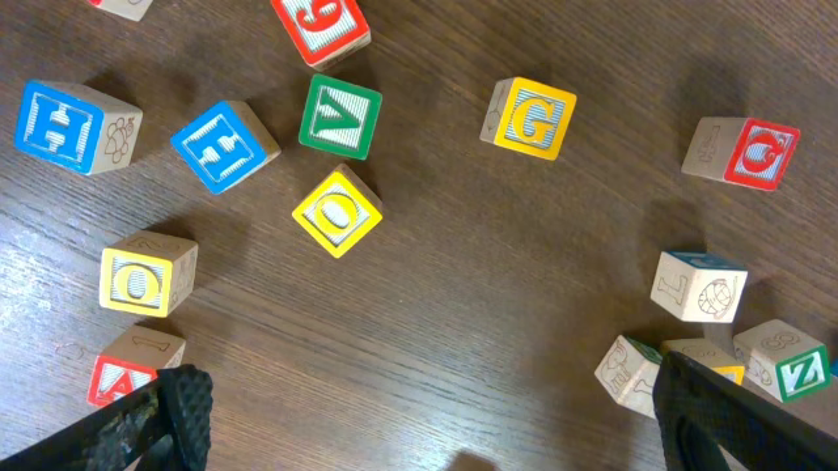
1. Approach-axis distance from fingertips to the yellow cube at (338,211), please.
About 10.8 centimetres.
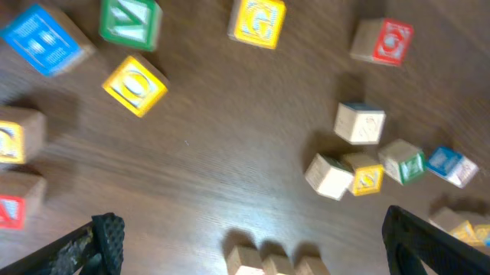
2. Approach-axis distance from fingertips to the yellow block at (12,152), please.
About 7.7 centimetres.
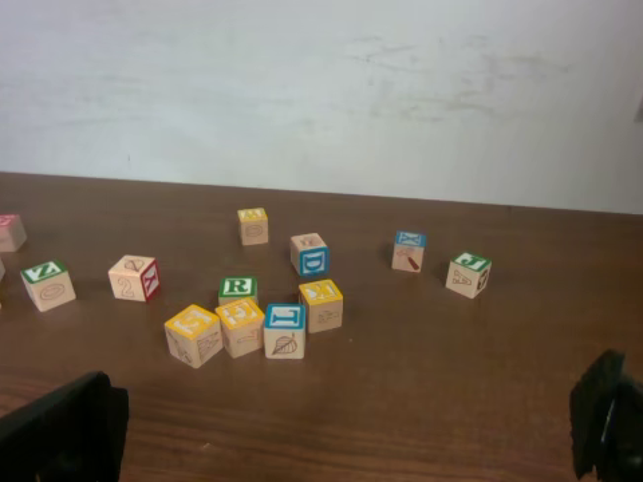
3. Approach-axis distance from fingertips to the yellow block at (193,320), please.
About 20.4 centimetres.
